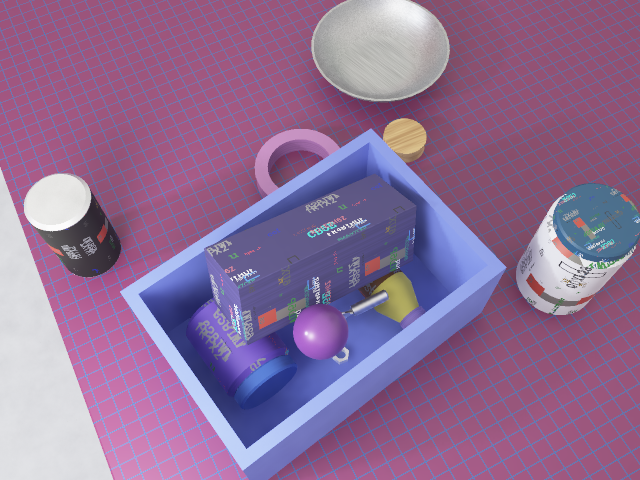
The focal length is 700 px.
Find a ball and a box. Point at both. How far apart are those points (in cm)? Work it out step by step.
Ball: pixel (320, 331), depth ≈ 62.7 cm
Box: pixel (310, 256), depth ≈ 62.6 cm
Offset across the image ≈ 6.8 cm
Depth offset = 62.7 − 62.6 = 0.1 cm
Total distance = √(offset across the image² + depth offset²) = √(6.8² + 0.1²) = 6.8 cm
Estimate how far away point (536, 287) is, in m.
0.728
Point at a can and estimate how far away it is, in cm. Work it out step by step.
Pixel: (73, 224)
Edges: (49, 244), (98, 205)
Size in the image = √((98 − 49)² + (244 − 205)²) = 63 px
Real size ≈ 6.3 cm
Distance from the camera = focal length × real size ÷ size in the image = 700 × 6.3 ÷ 63 = 70.0 cm
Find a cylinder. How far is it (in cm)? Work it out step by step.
Pixel: (405, 138)
Edges: (391, 122), (422, 152)
Size in the image = √((422 − 391)² + (152 − 122)²) = 43 px
Real size ≈ 5.4 cm
Distance from the camera = focal length × real size ÷ size in the image = 700 × 5.4 ÷ 43 = 87.9 cm
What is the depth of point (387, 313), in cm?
73.0
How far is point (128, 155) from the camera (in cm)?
85.7
